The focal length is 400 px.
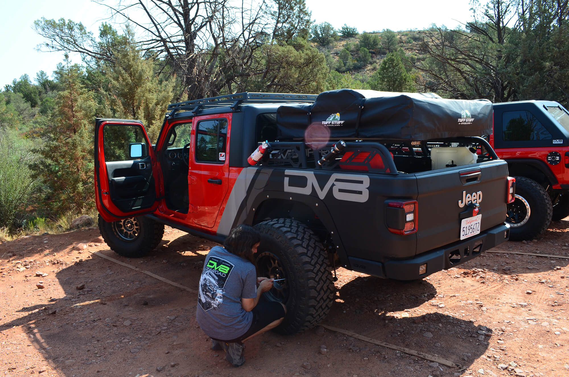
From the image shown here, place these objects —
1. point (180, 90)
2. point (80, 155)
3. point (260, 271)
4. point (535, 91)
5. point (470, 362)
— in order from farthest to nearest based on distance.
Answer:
1. point (180, 90)
2. point (535, 91)
3. point (80, 155)
4. point (260, 271)
5. point (470, 362)

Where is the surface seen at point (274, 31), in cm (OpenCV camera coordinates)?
(-38, -595, 1528)

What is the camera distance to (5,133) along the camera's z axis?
14836 mm

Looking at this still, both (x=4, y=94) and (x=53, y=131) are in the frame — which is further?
(x=4, y=94)

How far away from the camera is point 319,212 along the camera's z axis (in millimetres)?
3371

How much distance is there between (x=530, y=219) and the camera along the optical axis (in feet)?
19.7

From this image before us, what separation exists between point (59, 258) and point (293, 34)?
12715 millimetres

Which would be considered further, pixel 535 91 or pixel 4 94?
pixel 4 94

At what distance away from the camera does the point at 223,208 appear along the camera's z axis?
4.34 m

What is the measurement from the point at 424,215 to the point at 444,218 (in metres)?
0.28

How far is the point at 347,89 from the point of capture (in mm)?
3482

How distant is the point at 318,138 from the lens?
367cm

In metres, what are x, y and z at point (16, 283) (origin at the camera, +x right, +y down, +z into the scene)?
(-3.51, 1.24, 5.29)

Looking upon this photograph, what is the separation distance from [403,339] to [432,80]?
15346 mm

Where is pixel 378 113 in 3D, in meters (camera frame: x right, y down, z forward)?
(0.74, -0.59, 3.19)

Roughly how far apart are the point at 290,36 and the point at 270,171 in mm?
13382

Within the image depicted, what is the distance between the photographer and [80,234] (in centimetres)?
748

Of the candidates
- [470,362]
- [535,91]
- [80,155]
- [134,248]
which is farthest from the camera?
[535,91]

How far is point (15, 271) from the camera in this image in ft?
18.8

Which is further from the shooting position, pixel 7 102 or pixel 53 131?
pixel 7 102

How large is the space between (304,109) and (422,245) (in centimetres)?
159

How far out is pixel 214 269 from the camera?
3109 millimetres

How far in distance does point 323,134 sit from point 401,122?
2.45ft
